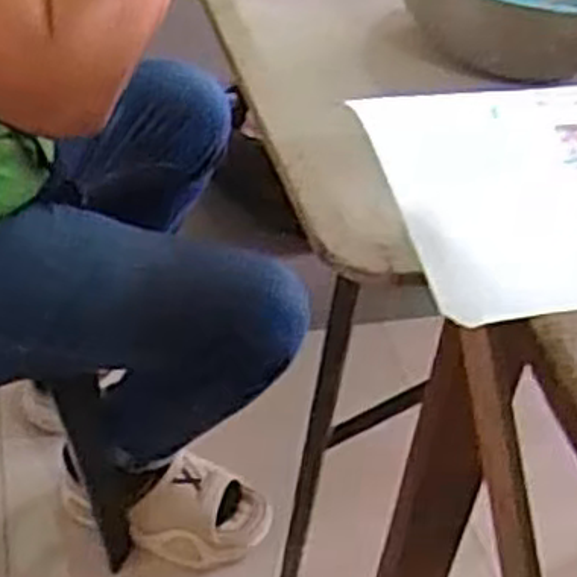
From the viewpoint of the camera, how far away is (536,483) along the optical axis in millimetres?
1398

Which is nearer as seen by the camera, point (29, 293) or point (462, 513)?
point (462, 513)

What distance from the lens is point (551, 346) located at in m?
0.403

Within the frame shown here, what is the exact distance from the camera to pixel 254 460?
126.8cm

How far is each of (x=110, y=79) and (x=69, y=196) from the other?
31.4cm

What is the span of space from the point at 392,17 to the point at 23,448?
0.804 m

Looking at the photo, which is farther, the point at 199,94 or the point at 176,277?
the point at 199,94

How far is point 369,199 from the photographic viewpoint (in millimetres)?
646

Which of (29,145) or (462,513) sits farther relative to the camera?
(29,145)

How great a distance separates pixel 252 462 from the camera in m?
1.267

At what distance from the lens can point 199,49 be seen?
1.219 m

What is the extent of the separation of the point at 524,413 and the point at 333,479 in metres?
0.281

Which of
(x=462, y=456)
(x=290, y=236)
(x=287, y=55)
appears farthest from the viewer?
(x=290, y=236)

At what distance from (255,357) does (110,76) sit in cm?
33.1

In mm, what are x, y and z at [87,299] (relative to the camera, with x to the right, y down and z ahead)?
(-174, 10, 862)

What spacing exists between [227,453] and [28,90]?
67.8cm

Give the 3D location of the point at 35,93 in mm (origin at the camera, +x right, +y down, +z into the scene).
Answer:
(-176, -136, 691)

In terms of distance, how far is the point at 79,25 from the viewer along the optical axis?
69.5cm

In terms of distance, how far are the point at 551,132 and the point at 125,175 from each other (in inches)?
29.45

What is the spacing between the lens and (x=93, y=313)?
852 mm

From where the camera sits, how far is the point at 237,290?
0.921 m

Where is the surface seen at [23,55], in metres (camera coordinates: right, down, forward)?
(-0.179, -0.158, 0.671)

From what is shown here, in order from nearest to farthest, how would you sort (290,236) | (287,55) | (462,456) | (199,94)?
(462,456), (287,55), (199,94), (290,236)
